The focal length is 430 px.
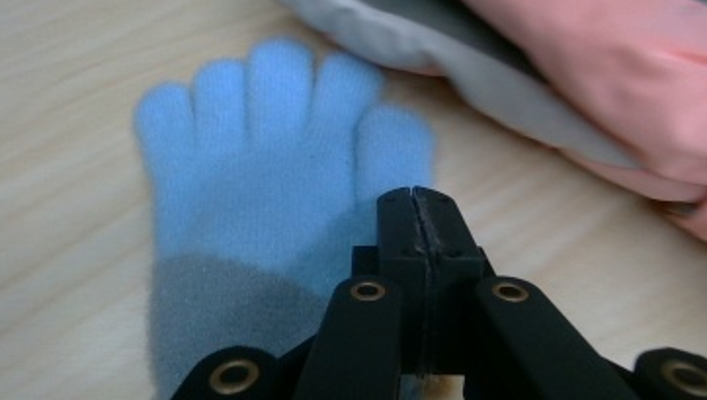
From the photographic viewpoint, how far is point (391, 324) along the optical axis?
6.3 centimetres

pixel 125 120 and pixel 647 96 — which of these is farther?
pixel 125 120

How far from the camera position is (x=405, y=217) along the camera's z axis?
89 millimetres

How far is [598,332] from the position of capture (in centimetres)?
10.5

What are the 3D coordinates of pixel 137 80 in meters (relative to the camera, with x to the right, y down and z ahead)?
(-0.071, -0.039, 0.142)

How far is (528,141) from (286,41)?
0.09m

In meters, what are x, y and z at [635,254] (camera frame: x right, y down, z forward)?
(0.078, 0.015, 0.112)

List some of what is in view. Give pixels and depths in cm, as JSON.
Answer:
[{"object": "grey cuff", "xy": [219, 309], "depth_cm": 9.7}]

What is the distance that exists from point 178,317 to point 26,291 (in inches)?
1.70

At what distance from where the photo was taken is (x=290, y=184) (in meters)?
0.10

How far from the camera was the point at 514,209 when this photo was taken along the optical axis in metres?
0.12

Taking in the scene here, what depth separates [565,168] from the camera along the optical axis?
123 mm

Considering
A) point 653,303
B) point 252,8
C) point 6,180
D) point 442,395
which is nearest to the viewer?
point 442,395

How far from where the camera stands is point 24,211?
0.13m

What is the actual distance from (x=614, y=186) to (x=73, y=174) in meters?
0.16

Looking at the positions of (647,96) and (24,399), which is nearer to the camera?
(647,96)

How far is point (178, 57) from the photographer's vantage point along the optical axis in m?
0.14

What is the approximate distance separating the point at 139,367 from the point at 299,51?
0.10 meters
